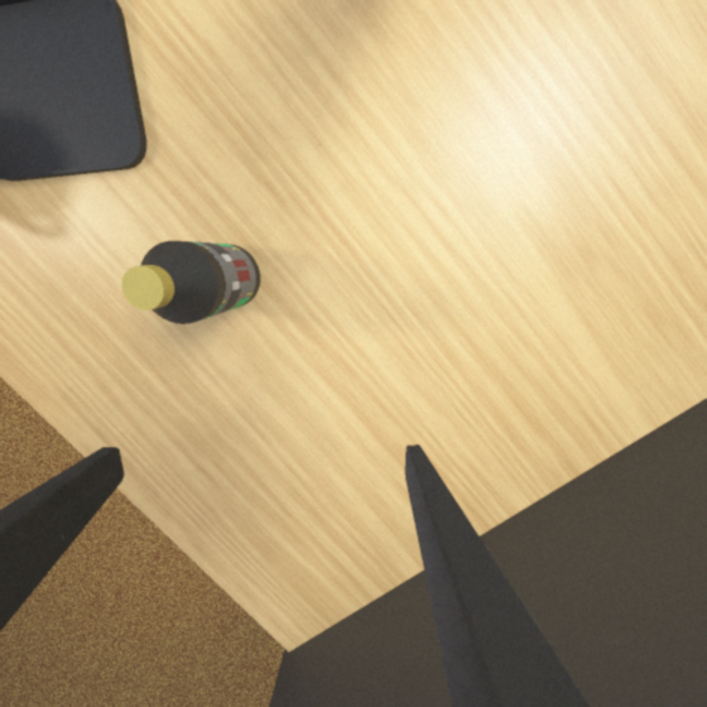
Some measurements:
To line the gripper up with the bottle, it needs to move 9 cm to the left.
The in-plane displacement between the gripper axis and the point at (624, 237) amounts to 29 cm to the right and 7 cm up.
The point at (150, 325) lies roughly 36 cm from the fingertips.
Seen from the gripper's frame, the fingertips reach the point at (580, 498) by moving 27 cm to the right, 19 cm down and 22 cm forward.
